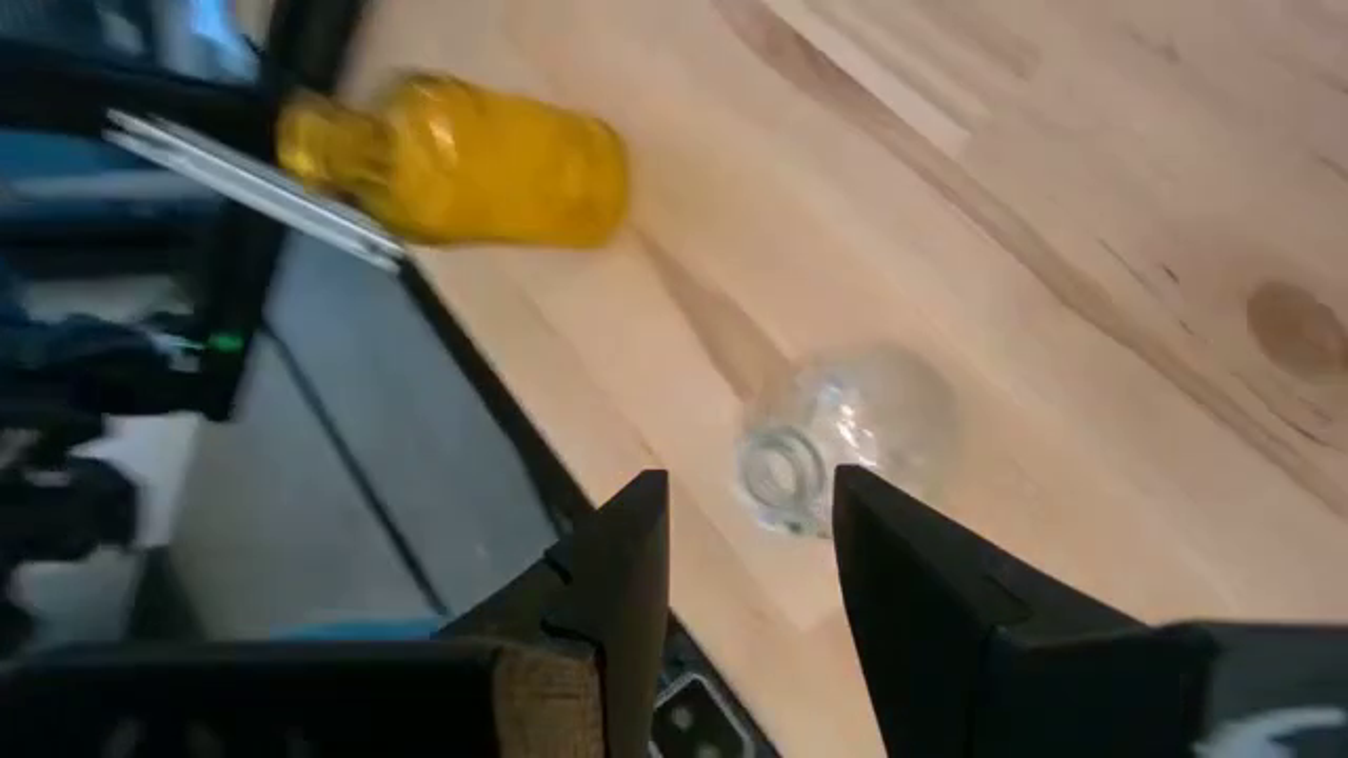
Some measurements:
> In the real world, how wide is the yellow vase seen at (470, 165)?
About 59 millimetres.
> Roughly how long would you say the yellow vase seen at (470, 165) is?
About 134 millimetres.
> Guess how far the yellow vase seen at (470, 165) is from the lens.
About 250 millimetres.
